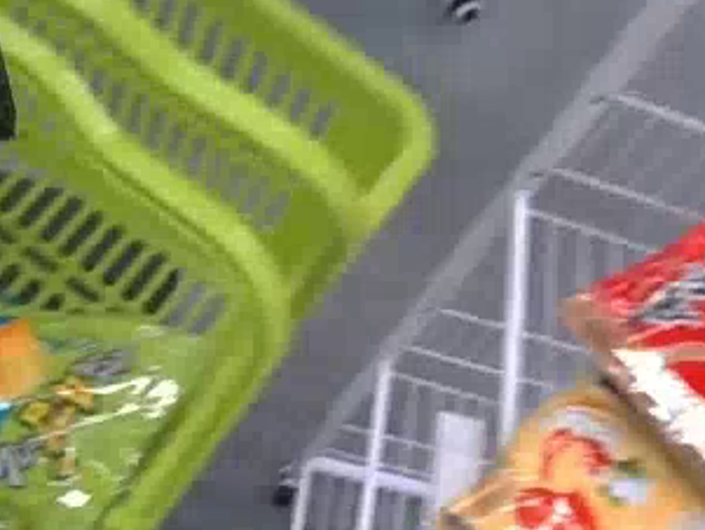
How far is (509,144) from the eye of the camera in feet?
5.38

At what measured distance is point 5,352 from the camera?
0.38m

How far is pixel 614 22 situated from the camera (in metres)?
1.90

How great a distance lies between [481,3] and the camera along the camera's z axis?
1.81 metres

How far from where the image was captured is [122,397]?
366 millimetres

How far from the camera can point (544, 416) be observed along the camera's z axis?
19.58 inches

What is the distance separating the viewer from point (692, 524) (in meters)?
0.47

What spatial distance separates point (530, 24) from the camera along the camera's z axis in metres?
1.82

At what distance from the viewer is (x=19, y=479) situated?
350 millimetres
